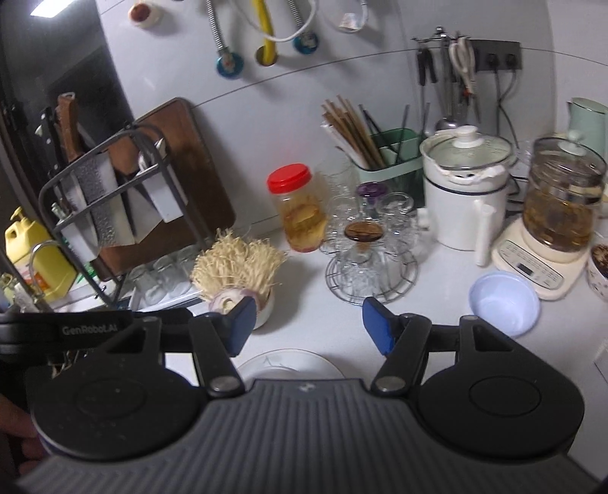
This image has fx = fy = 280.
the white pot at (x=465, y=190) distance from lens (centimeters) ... 40.2
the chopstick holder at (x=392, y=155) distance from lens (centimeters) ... 54.5
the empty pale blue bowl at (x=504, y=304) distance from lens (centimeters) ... 36.0
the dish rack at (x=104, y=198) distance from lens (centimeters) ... 39.5
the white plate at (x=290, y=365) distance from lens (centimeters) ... 36.0
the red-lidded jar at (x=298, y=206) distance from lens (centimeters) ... 56.7
